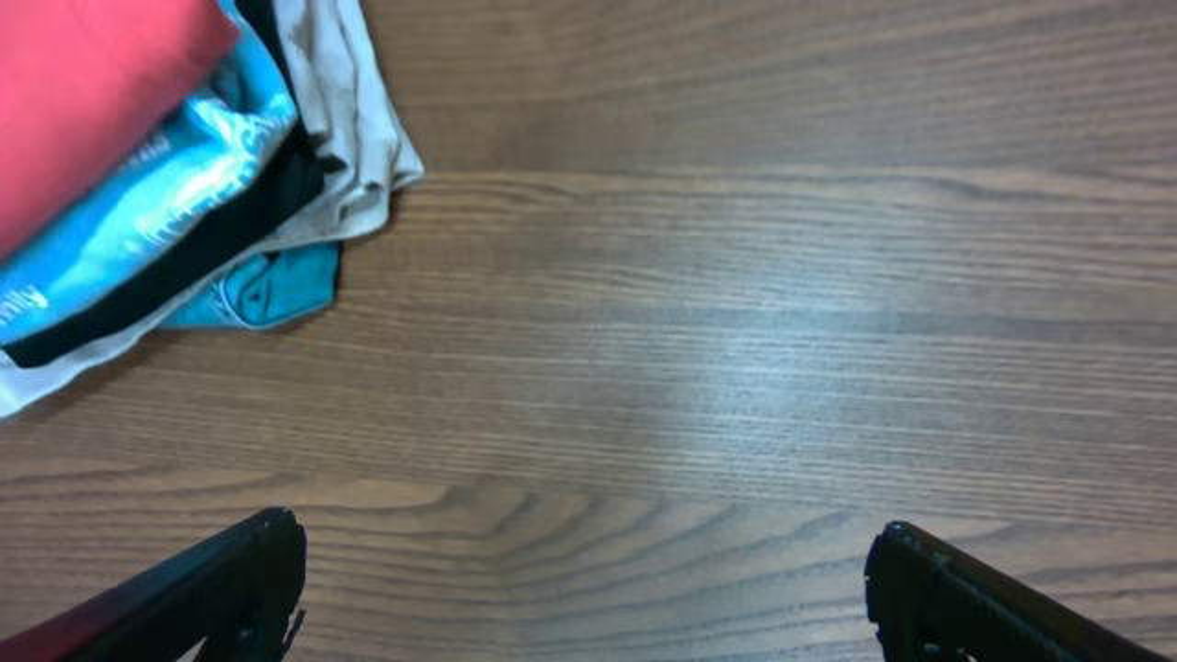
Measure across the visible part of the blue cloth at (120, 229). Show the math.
Physical size ≈ 14.8 cm
Edge pixels: (36, 331), (268, 53)
Size in pixels = √((268 − 36)² + (331 − 53)²) = 362 px
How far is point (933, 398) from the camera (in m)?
0.269
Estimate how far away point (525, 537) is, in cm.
27.9
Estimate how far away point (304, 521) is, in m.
0.292
